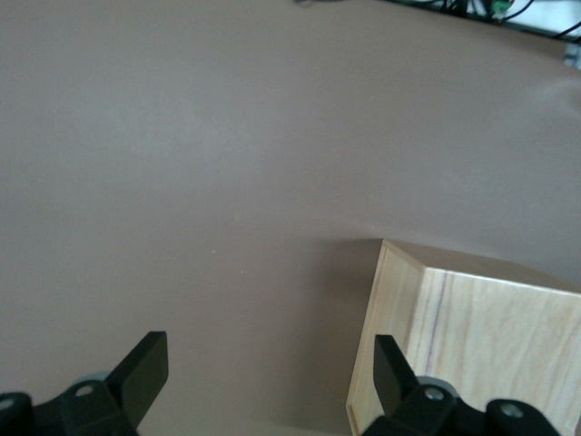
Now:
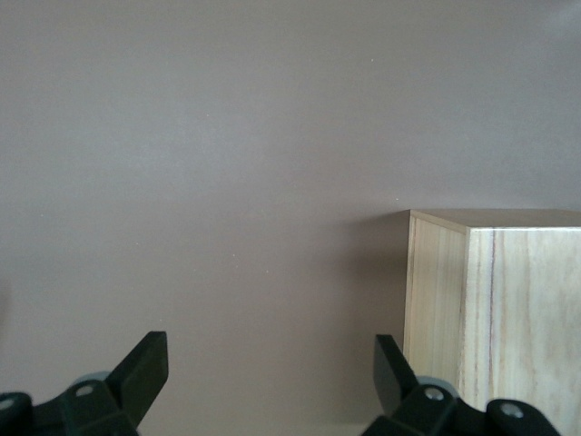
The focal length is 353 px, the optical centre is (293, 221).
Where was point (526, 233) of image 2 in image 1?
[473, 280]
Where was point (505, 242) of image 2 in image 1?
[453, 285]
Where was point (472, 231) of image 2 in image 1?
[427, 269]
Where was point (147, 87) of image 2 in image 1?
[162, 82]
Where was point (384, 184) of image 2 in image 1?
[363, 212]
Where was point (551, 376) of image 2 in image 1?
hidden
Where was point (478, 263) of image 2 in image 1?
[427, 299]
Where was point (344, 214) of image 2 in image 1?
[322, 232]
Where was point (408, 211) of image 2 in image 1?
[380, 239]
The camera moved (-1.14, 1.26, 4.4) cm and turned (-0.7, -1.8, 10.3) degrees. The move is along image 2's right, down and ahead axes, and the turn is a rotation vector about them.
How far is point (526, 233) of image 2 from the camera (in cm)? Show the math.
Same point in image 1: (473, 280)
Lens distortion: small
Without the rotation = (473, 280) rotated by (0.7, 1.8, -10.3) degrees = (494, 242)
Shift in x = 494 - 526 = -32 px
Pixels from centre = 494 - 293 = 201 px
Depth = (focal length * move right - pixels from centre * move ahead) / shift = (353 * (-1.14) - 201 * 4.4) / (-32) = (-402.42 - 884.4) / (-32) = -1286.82 / (-32) = 40.2 cm
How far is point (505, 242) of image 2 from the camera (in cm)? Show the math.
Same point in image 1: (453, 285)
Lens distortion: small
Without the rotation = (453, 285) rotated by (0.7, 1.8, -10.3) degrees = (475, 251)
Shift in x = 475 - 505 = -30 px
Pixels from centre = 475 - 293 = 182 px
Depth = (focal length * move right - pixels from centre * move ahead) / shift = (353 * (-1.14) - 182 * 4.4) / (-30) = (-402.42 - 800.8) / (-30) = -1203.22 / (-30) = 40.1 cm
